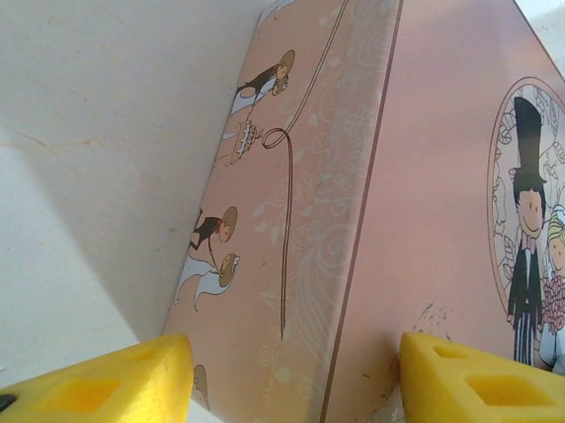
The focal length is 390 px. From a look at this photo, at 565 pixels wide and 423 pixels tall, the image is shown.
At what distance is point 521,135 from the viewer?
0.471 feet

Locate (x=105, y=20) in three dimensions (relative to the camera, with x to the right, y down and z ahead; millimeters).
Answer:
(-63, -68, 138)

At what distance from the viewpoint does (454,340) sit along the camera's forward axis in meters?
0.106

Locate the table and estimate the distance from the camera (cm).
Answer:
[88,120], 13.2 cm

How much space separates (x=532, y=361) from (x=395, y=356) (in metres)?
0.080

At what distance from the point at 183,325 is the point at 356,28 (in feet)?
0.344

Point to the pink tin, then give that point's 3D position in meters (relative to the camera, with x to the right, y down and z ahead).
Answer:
[444, 172], at (0.046, -0.011, 0.109)

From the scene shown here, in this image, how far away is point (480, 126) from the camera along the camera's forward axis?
12.4cm

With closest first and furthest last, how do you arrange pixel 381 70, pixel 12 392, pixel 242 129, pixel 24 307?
pixel 12 392 → pixel 381 70 → pixel 24 307 → pixel 242 129

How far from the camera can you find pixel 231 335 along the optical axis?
0.333ft

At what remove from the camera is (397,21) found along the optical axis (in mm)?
101

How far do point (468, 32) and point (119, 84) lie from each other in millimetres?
121

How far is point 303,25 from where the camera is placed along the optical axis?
0.135 metres

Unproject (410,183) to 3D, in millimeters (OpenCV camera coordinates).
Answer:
(33, -7, 98)

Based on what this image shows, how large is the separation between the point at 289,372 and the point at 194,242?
7.5 cm

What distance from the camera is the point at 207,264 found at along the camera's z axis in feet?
0.418

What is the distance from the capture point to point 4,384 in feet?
0.374

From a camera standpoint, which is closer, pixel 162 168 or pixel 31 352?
pixel 31 352

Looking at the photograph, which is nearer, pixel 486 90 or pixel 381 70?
pixel 381 70
